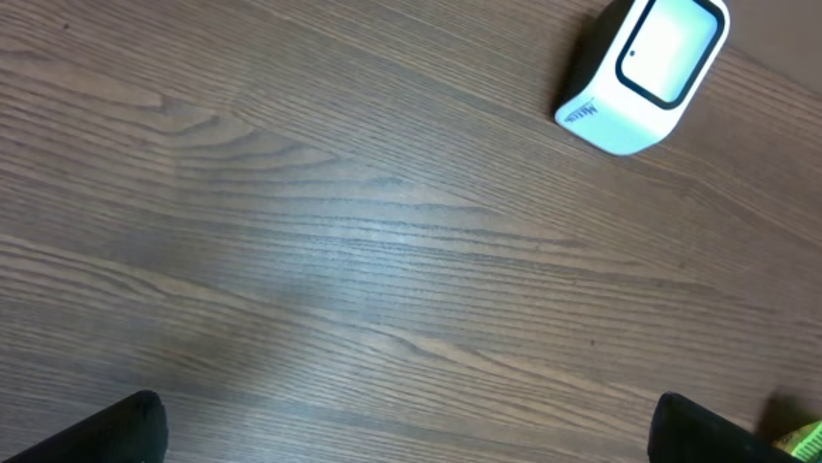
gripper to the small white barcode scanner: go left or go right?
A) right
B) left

A

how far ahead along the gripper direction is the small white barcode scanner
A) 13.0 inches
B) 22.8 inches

A

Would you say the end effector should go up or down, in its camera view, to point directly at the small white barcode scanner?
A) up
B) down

A

